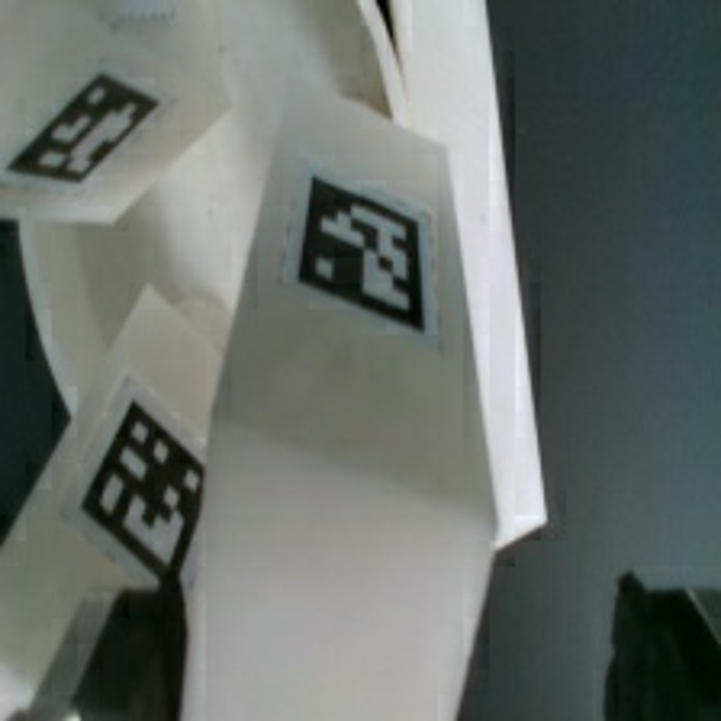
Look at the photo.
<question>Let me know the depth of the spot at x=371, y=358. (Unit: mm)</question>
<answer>72 mm</answer>
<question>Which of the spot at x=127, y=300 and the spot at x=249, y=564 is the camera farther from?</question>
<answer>The spot at x=127, y=300</answer>
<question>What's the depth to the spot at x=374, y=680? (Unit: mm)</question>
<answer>68 mm</answer>
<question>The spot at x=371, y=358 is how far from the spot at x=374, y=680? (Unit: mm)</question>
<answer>25 mm</answer>
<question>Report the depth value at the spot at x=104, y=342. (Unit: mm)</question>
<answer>153 mm</answer>
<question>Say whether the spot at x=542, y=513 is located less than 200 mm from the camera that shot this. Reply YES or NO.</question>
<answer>YES</answer>
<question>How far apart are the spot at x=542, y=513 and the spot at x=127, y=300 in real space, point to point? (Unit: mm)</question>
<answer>130 mm</answer>
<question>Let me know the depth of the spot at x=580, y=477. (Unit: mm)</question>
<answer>178 mm</answer>
